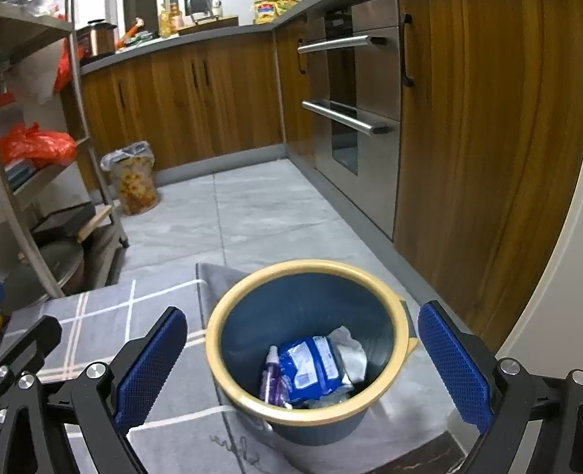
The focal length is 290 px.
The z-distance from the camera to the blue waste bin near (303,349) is 50.1 centimetres.
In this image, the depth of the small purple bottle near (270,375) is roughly 45.8 centimetres.
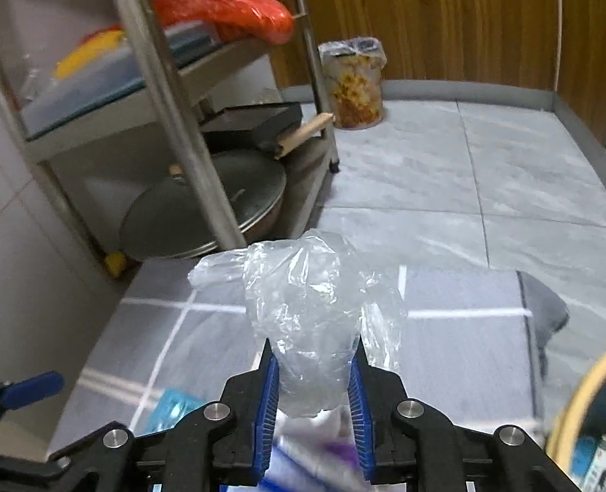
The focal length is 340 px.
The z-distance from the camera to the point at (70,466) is 5.0 centimetres.
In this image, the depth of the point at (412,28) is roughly 105.2 centimetres.
